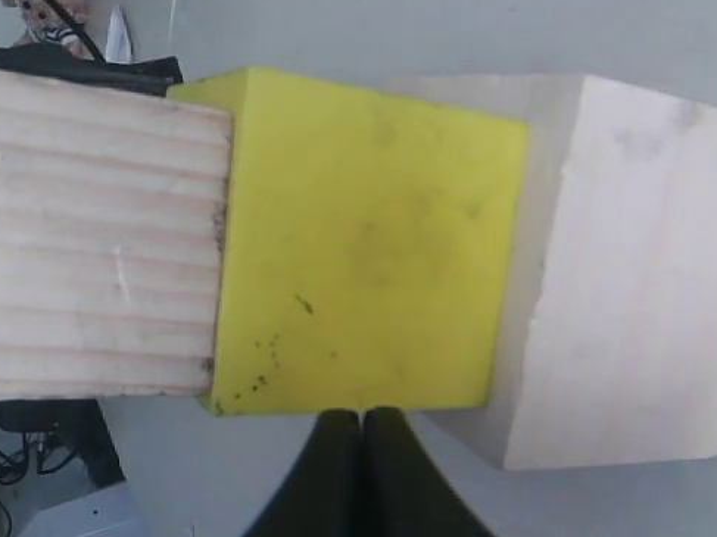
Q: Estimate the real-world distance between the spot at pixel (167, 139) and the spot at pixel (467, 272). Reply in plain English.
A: From the spot at pixel (167, 139) to the spot at pixel (467, 272) it is 2.5 inches.
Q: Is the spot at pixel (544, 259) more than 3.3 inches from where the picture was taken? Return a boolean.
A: True
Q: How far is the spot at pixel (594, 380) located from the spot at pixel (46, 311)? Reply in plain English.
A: Straight-line distance, the spot at pixel (594, 380) to the spot at pixel (46, 311): 4.4 inches.
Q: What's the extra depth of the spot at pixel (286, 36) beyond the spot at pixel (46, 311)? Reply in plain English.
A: Subtracting the depth of the spot at pixel (46, 311) from that of the spot at pixel (286, 36) gives 14.6 inches.
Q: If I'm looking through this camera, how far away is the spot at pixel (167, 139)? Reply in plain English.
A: The spot at pixel (167, 139) has a depth from the camera of 4.7 inches.
